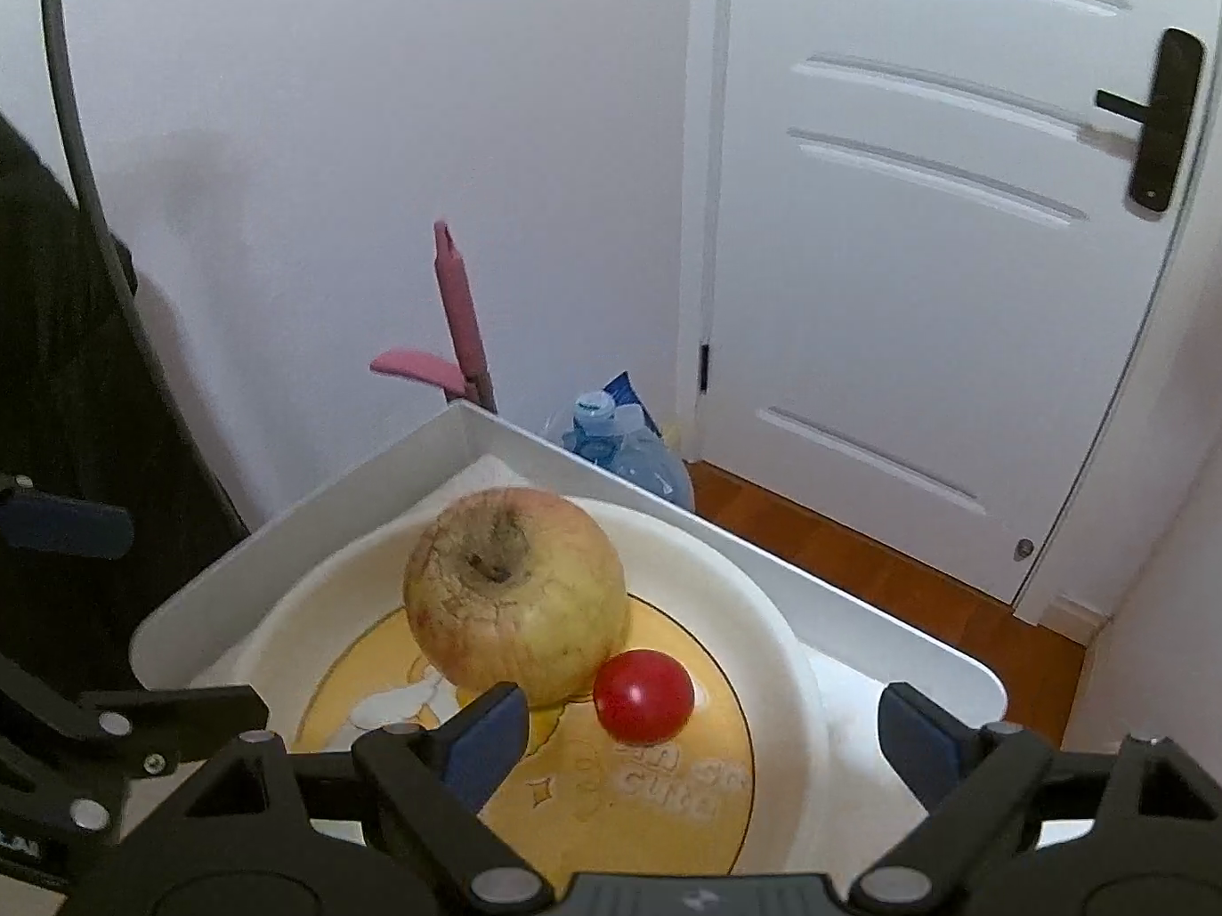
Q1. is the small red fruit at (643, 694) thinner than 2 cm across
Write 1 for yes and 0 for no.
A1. 0

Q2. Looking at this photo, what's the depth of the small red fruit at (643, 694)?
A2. 20.6 cm

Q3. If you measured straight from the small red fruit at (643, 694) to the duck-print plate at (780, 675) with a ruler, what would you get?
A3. 4.5 cm

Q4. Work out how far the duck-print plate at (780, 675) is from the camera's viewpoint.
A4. 21.5 cm

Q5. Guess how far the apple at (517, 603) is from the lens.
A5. 19.0 cm

